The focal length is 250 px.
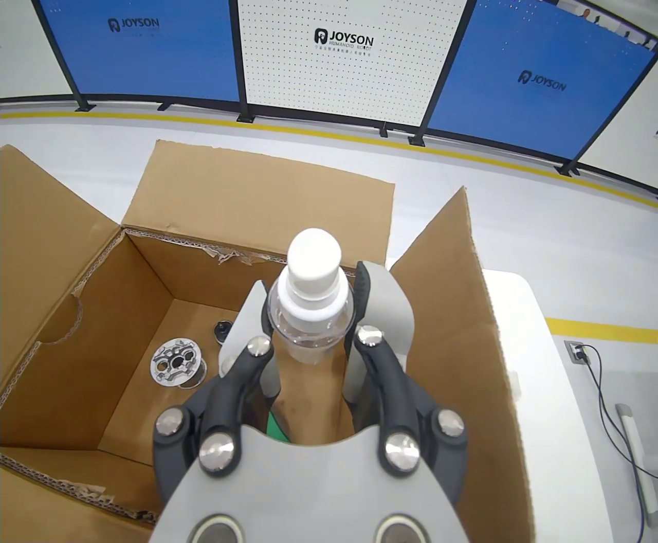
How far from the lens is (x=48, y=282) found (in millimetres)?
216

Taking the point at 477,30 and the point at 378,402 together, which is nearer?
the point at 378,402

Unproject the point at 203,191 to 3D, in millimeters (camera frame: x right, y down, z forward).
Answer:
(-135, -93, 283)

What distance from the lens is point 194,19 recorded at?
4.671 feet

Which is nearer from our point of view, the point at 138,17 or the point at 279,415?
the point at 279,415

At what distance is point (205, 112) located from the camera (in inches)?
74.82

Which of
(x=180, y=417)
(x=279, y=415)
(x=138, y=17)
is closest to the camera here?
(x=180, y=417)

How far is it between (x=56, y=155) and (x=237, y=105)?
1.24 m

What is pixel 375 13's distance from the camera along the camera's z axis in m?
1.43

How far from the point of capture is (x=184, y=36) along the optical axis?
1497 millimetres

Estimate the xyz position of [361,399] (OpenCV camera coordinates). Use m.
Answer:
(0.014, 0.046, 0.089)

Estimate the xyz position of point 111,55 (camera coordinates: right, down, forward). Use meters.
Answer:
(-1.461, -1.527, 1.558)

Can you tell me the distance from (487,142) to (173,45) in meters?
2.51

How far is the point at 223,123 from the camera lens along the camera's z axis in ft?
6.04

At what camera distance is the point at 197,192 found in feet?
0.93

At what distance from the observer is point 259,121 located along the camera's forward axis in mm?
1923

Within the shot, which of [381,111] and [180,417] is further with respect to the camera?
[381,111]

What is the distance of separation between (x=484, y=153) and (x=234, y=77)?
2.12 meters

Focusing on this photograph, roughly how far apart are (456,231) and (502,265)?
1511 mm

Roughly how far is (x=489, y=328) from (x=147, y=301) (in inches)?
15.30

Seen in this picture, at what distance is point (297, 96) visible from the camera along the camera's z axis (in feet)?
6.04

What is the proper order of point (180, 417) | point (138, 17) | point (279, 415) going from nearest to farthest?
point (180, 417), point (279, 415), point (138, 17)

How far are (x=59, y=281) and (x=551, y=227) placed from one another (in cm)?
232.6
